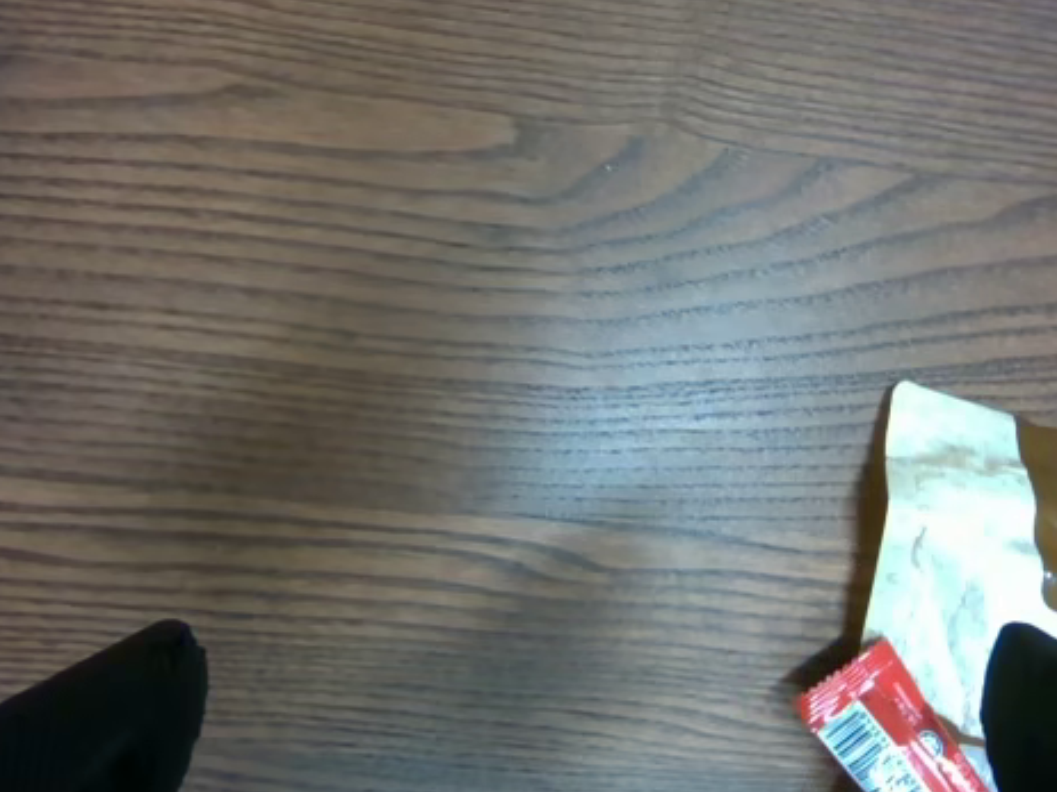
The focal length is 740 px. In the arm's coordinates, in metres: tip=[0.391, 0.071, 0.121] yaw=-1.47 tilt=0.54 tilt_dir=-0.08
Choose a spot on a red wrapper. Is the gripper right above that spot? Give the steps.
Red wrapper: pixel (868, 715)
Where the gripper would land: (536, 547)
Offset right in the image ≈ 0.095 m
Offset up in the image ≈ -0.047 m
Image right, in the arm's axes = (cos(yaw), sin(yaw)) = (cos(-1.47), sin(-1.47)) = (0.101, -0.995)
Image up, in the arm's axes = (-sin(yaw), cos(yaw)) = (0.995, 0.101)
Move = offset right × image right + offset up × image up = 0.095 × (0.101, -0.995) + (-0.047) × (0.995, 0.101) = (-0.037, -0.099) m
New position = tip + move = (0.391, 0.071) + (-0.037, -0.099) = (0.354, -0.028) m
Distance to move = √((-0.037)² + (-0.099)²) = 0.106 m
Lined up (within 0.02 m)? 0.106 ≥ 0.02, so no
